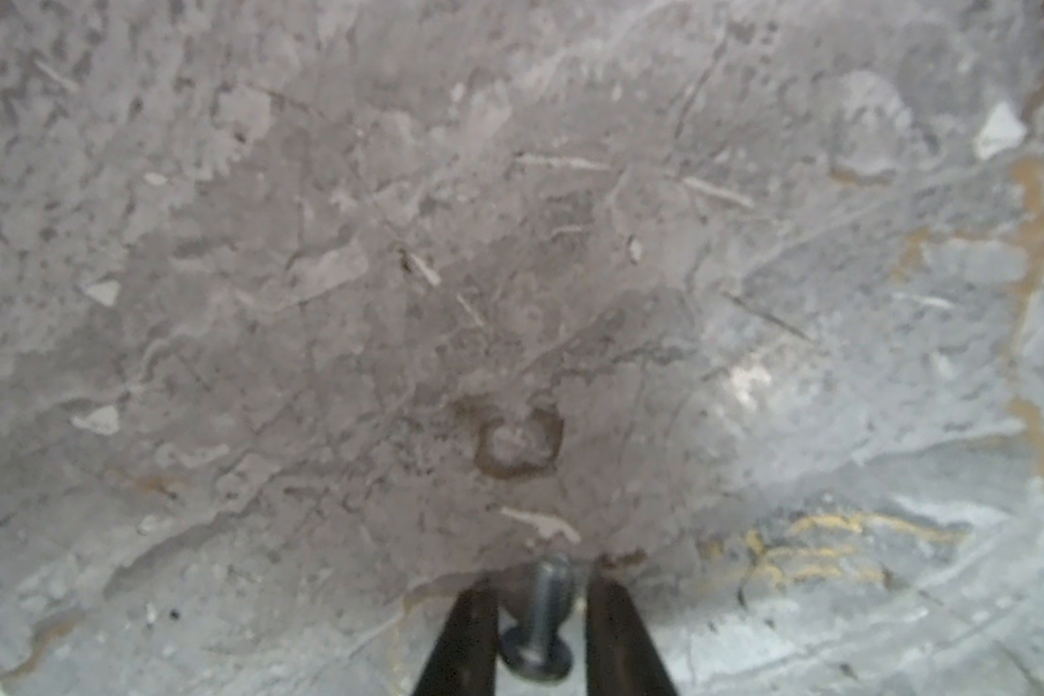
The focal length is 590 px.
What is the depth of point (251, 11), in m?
0.070
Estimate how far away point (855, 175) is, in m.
0.074
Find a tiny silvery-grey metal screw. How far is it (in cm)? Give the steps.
Position in the image: (536, 654)
Endpoints: (536, 681), (537, 563)
Size in the image = sqrt((537 - 536)^2 + (681 - 563)^2) = 118 px
Physical size: about 1.9 cm
Distance = focal length * physical size / size in the image = 590 * 1.9 / 118 = 9.5 cm
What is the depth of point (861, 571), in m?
0.090
